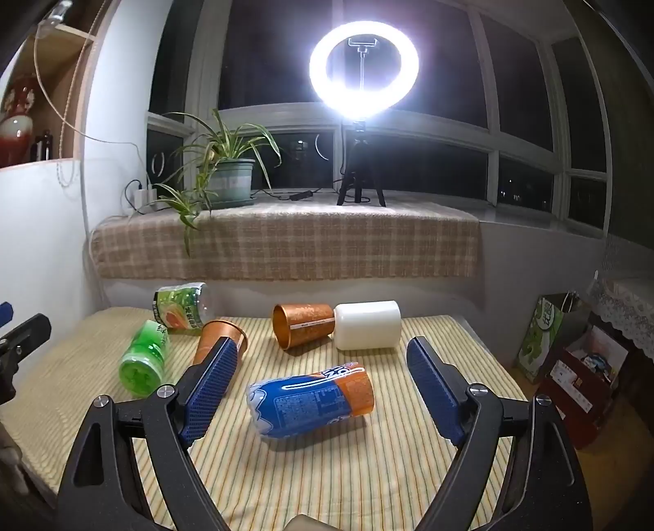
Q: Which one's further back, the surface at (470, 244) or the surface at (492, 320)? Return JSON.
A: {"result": "surface at (492, 320)"}
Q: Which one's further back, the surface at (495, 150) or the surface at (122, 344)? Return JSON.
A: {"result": "surface at (495, 150)"}
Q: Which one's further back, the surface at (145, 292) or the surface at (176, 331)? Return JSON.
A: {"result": "surface at (145, 292)"}
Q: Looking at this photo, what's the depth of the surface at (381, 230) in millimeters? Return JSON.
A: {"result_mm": 447}
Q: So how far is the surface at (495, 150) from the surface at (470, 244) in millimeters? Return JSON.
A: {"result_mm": 1092}
